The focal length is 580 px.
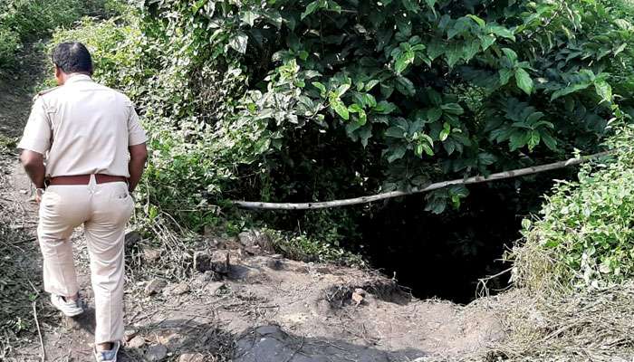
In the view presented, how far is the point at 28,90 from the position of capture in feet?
22.1

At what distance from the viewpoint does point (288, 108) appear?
181 inches

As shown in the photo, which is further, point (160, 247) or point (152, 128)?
point (152, 128)

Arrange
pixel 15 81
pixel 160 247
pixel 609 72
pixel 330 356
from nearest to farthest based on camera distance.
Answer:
pixel 330 356, pixel 160 247, pixel 609 72, pixel 15 81

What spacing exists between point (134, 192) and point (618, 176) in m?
3.55

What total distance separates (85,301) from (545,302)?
2915 millimetres

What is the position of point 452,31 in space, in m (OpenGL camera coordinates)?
(0.96, 1.07, -4.09)

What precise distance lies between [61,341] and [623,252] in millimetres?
3500

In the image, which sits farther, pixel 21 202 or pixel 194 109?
pixel 194 109

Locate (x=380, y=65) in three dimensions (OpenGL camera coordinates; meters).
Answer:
(0.52, 0.94, -4.70)

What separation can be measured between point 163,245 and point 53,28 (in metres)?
5.43

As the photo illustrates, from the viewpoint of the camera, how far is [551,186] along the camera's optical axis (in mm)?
5578

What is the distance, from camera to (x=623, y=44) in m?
4.51

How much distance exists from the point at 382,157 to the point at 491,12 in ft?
4.96

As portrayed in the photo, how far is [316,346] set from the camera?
3.46 meters

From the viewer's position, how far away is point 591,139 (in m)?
5.03

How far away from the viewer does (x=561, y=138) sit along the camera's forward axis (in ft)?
17.4

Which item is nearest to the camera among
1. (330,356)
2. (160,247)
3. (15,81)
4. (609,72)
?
(330,356)

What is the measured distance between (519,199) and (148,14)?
4.13 metres

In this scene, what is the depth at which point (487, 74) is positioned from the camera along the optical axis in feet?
15.2

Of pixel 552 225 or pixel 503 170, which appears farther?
pixel 503 170

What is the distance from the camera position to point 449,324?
13.4ft

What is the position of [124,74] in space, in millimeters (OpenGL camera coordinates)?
(-2063, 1141, -6168)
